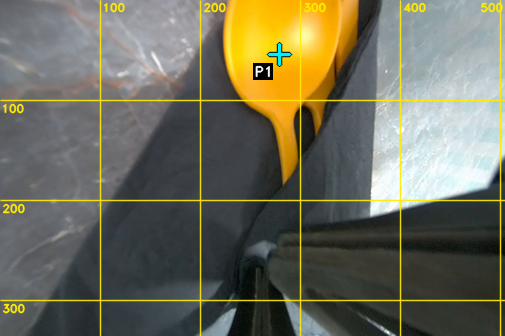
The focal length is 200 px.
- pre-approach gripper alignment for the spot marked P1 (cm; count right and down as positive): [+1, -9]
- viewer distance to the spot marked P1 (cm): 7
